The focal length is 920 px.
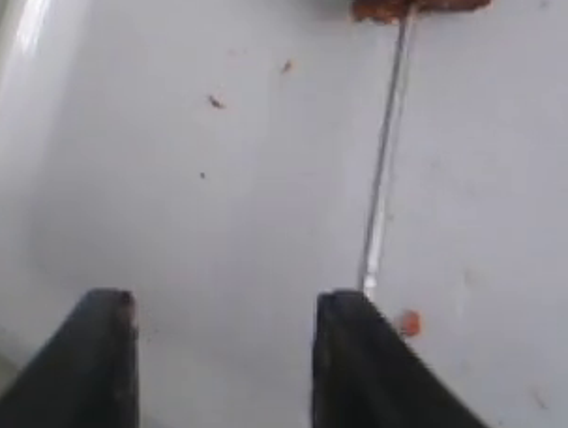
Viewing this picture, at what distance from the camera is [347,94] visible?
18.1cm

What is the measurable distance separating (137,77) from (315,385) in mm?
110

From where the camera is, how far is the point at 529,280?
0.528ft

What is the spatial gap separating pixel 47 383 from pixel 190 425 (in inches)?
4.01

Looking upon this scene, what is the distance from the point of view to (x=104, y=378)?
9.4 cm

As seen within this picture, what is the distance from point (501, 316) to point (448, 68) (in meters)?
0.04

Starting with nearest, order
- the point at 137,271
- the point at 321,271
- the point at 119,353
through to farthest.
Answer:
the point at 119,353 → the point at 321,271 → the point at 137,271

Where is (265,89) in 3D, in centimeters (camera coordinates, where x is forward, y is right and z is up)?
(19.1, -0.4, 2.6)

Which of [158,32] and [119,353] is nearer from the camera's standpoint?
[119,353]

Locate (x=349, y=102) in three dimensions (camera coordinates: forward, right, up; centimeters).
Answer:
(18.0, 1.3, 2.2)

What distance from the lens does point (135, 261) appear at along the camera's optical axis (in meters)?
0.20

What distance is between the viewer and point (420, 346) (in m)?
0.17

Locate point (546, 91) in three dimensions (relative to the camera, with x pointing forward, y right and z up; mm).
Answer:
(161, 45, 21)

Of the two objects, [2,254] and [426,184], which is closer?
[426,184]

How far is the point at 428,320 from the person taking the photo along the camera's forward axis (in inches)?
6.69

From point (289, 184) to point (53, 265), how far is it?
0.07 metres

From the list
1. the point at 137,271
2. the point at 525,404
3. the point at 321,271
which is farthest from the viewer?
the point at 137,271

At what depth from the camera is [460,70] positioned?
0.555 ft

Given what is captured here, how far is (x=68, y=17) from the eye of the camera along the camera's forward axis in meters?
0.22

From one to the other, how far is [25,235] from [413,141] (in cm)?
10.1

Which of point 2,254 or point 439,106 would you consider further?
point 2,254

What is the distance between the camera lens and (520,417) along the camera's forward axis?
0.16m

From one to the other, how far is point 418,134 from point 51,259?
0.09 metres
